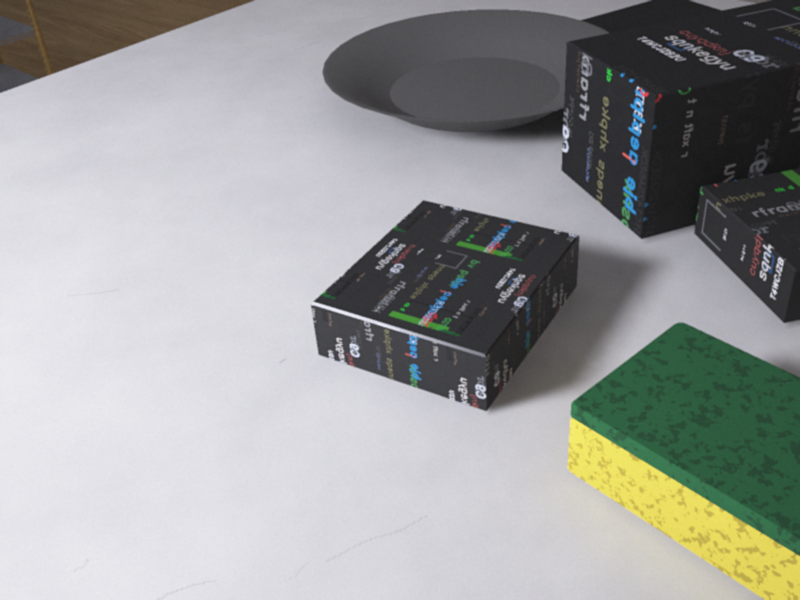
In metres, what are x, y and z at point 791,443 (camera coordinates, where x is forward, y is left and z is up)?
(0.265, -0.117, -0.043)

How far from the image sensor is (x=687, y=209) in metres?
0.418

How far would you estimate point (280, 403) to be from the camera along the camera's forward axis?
0.343 m

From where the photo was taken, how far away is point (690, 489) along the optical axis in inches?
10.23

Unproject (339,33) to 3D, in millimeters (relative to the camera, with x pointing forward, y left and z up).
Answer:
(691, 47, 208)

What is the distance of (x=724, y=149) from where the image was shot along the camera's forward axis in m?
0.406

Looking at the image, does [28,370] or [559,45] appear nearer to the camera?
[28,370]

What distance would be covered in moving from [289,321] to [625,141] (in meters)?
0.175

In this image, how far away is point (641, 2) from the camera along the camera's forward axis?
70.2 cm

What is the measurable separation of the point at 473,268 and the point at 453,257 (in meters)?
0.012

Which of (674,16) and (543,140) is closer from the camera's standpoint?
(543,140)

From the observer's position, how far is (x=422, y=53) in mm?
616

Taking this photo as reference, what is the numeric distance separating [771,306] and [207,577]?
246 mm

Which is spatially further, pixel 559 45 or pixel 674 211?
pixel 559 45

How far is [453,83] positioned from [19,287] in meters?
0.300

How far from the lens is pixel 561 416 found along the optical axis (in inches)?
12.86

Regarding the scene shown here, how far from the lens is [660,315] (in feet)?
1.220
